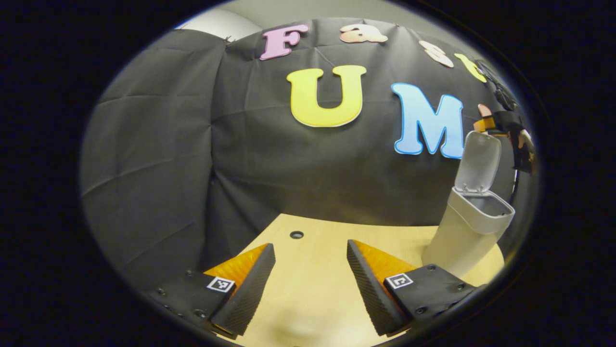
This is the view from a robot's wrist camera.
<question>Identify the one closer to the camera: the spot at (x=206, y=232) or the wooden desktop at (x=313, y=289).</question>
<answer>The wooden desktop at (x=313, y=289)</answer>
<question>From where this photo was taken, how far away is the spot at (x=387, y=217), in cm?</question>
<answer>Roughly 63 cm</answer>
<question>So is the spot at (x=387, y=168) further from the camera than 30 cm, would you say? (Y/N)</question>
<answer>Y</answer>
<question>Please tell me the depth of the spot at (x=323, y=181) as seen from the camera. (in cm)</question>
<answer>Roughly 67 cm</answer>
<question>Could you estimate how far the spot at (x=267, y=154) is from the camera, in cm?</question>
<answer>Roughly 71 cm</answer>
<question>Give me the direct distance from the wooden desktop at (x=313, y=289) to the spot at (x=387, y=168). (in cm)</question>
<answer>Roughly 57 cm</answer>
